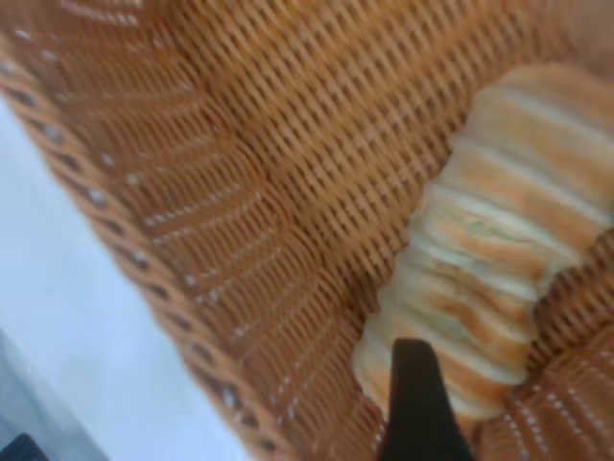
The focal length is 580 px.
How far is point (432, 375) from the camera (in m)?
0.11
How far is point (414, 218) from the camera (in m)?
0.23
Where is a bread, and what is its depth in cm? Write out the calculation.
Location: (519, 204)
Edges: (417, 207), (552, 277)
Span in the image = sqrt((552 - 417)^2 + (277 - 207)^2) = 152 px
True span ≈ 5.4 cm
Depth = focal length * true span / span in the image = 580 * 5.4 / 152 = 20.6 cm
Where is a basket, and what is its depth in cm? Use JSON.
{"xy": [247, 148], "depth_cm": 26.6}
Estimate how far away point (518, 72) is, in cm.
21.8
